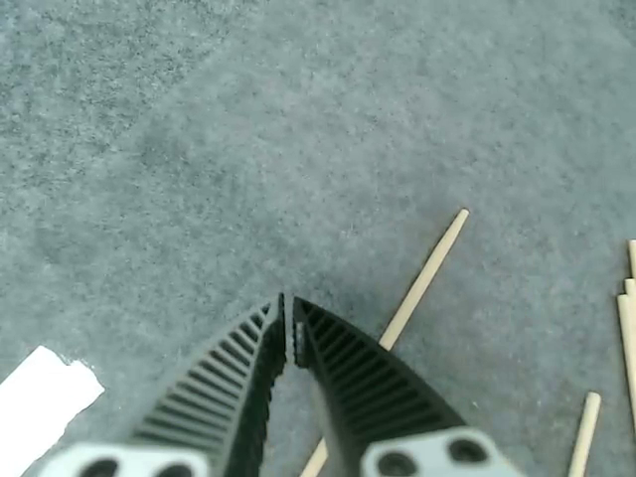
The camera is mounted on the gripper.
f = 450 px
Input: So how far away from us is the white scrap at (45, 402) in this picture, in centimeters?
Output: The depth is 16.6 centimeters.
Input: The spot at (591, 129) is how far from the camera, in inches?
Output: I'd estimate 9.7 inches.
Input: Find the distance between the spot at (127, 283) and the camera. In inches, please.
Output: 7.0 inches, roughly.
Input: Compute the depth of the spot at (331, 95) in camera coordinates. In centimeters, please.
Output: Its depth is about 21.2 centimeters.
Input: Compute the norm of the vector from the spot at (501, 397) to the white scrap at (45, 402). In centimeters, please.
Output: Roughly 19.2 centimeters in a straight line.
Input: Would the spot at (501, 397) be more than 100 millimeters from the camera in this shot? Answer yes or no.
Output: yes
